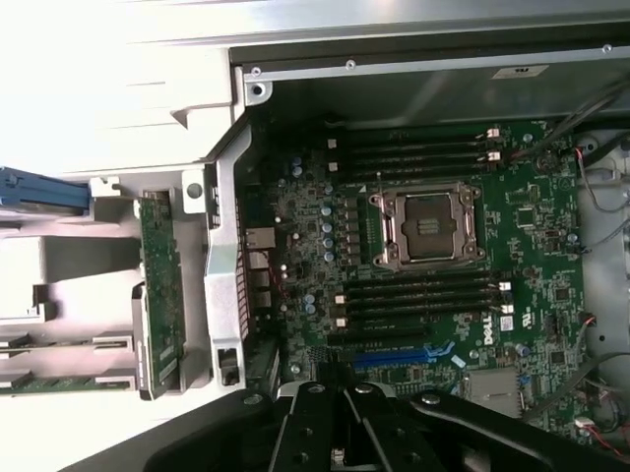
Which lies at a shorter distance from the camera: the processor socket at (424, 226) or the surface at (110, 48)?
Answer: the surface at (110, 48)
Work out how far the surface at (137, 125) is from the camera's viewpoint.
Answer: 23.2cm
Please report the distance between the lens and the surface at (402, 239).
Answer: 35.1cm
